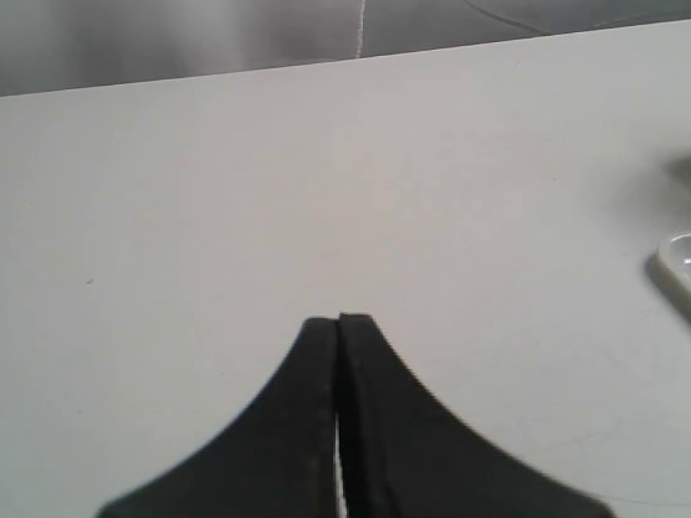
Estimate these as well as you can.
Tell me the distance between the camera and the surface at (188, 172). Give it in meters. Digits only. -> 0.50
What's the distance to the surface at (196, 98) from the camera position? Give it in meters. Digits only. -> 0.59
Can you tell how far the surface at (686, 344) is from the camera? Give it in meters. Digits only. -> 0.35
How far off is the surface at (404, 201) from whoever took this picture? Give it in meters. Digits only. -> 0.45
